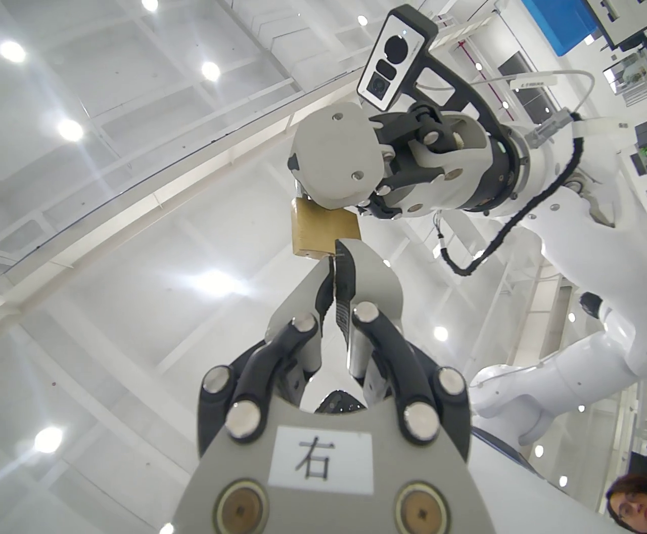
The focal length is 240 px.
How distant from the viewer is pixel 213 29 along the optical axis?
320.3cm

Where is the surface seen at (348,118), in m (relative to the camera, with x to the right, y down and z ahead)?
(0.013, -0.073, 0.130)

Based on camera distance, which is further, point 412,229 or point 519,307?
point 519,307

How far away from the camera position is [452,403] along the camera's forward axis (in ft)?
0.203

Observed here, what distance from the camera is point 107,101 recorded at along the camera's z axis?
2631 mm

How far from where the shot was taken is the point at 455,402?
62mm

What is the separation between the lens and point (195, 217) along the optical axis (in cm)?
305.3

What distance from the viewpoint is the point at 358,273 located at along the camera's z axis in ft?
0.334

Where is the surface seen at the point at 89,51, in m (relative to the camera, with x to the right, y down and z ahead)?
(-2.907, -2.475, 2.606)

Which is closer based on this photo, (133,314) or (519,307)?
(133,314)

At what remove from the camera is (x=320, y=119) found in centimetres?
13.2

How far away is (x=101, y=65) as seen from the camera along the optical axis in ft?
8.688

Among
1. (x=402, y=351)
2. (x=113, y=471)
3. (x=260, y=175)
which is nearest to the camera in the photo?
(x=402, y=351)

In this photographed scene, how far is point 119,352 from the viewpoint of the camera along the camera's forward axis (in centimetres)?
235.7

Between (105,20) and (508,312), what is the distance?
7588 millimetres

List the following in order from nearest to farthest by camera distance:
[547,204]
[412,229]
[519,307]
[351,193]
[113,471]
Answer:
[351,193] < [547,204] < [113,471] < [412,229] < [519,307]

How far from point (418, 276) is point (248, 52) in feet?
13.861

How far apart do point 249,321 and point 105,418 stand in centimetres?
167.5

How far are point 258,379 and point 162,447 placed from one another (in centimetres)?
333.9

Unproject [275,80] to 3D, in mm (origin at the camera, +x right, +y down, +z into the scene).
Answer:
(-715, -2515, 3450)

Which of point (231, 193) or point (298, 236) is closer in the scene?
point (298, 236)

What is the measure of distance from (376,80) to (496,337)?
5194 mm

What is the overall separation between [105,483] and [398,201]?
365.4 cm
